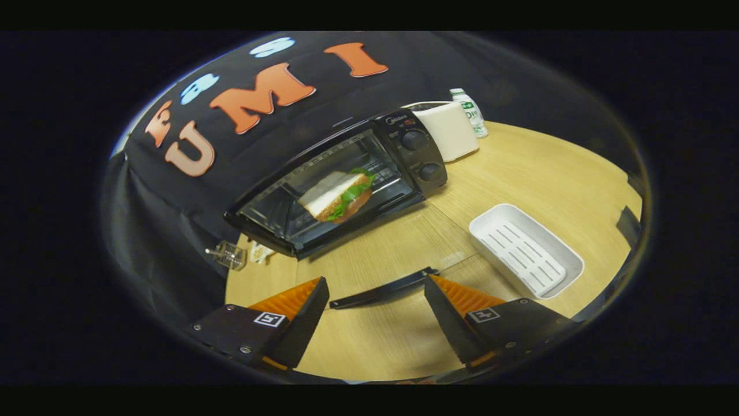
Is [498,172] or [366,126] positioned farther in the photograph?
[498,172]

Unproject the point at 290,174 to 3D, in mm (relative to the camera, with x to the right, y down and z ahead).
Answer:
(-119, -67, 242)

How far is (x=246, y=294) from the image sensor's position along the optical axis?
415 millimetres

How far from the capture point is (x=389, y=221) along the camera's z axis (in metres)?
0.341

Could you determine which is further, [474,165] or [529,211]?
[474,165]

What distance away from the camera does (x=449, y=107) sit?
0.922 feet

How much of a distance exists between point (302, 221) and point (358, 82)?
2.009 ft

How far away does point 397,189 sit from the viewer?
0.334 meters

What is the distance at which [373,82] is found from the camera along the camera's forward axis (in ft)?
1.804

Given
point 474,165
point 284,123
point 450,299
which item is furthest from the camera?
point 284,123

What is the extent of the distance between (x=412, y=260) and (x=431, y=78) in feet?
2.651

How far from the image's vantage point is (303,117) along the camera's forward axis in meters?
0.594

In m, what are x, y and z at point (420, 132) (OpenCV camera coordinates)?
(0.063, -0.133, 0.234)

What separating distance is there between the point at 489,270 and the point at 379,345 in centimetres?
18.8

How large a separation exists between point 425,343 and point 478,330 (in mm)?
168

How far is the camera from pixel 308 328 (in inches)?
3.61

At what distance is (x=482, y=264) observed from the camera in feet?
0.706

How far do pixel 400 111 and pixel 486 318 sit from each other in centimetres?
26.1

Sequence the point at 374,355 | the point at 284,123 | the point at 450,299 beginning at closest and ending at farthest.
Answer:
the point at 450,299 → the point at 374,355 → the point at 284,123

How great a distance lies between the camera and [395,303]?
23.5cm

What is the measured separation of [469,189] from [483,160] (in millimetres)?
99

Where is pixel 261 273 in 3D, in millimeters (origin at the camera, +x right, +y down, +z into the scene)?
(-314, 183, 436)

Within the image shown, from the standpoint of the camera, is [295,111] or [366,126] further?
[295,111]
